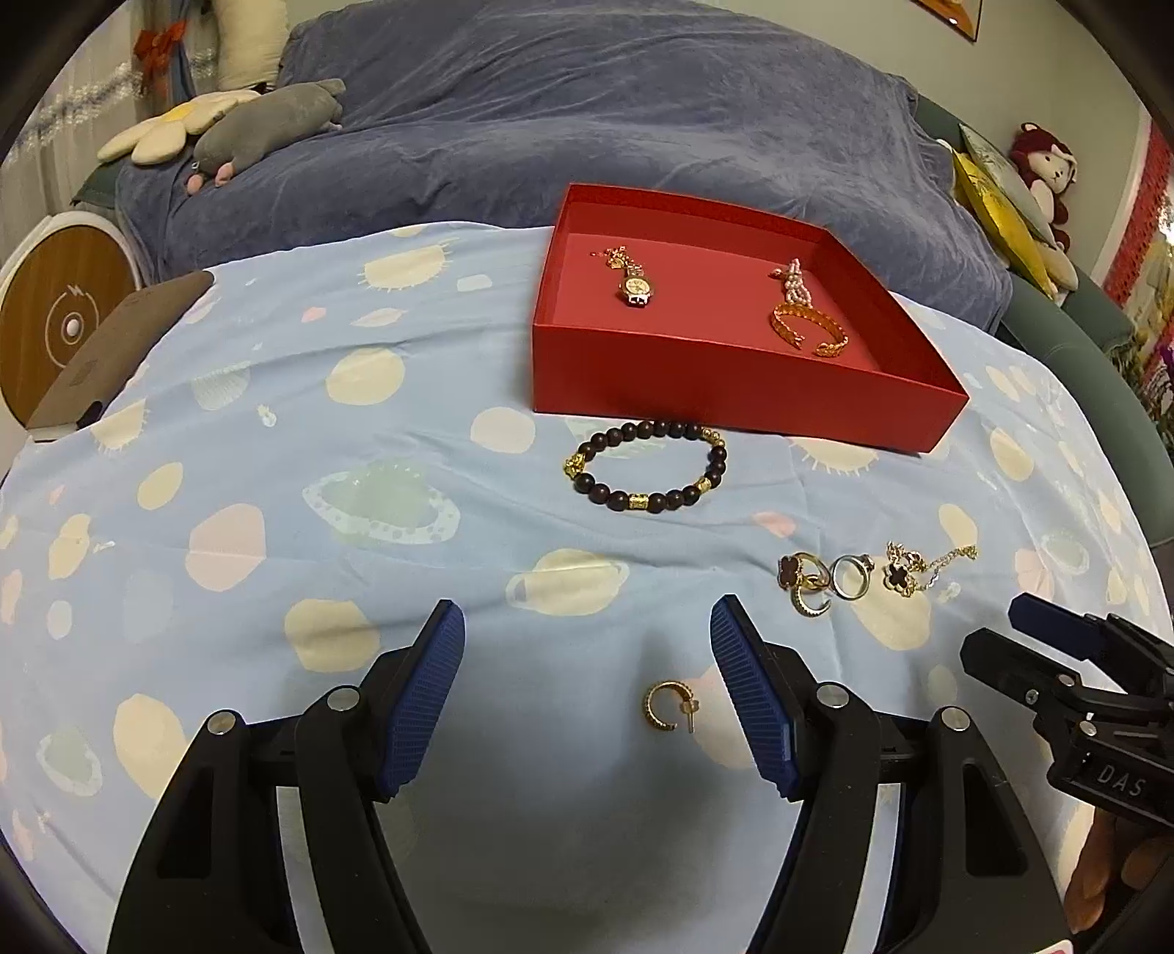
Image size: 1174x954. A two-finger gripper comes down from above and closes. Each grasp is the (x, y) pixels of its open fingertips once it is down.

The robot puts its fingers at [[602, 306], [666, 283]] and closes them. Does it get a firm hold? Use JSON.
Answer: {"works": true}

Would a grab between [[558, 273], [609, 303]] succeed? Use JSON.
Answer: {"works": false, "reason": "misses"}

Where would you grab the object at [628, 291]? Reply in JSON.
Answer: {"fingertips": [[605, 288], [667, 300]]}

